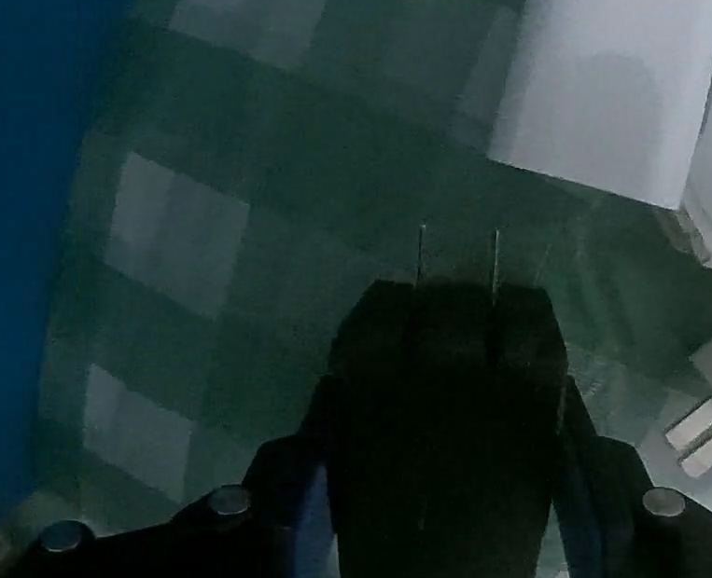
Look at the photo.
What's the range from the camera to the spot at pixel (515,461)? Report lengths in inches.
3.8 inches.

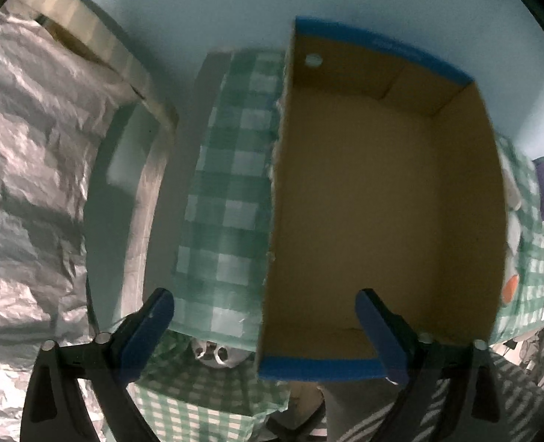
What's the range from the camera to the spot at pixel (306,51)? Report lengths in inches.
8.0 inches.

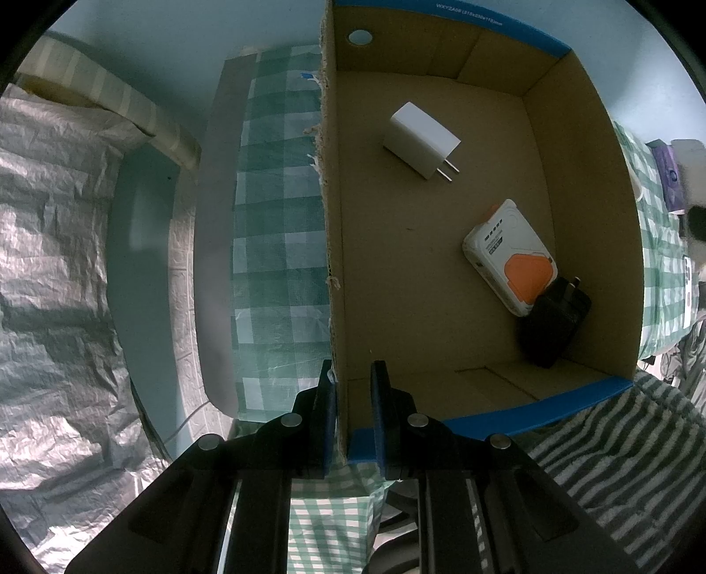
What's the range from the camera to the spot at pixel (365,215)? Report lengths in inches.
8.3 inches.

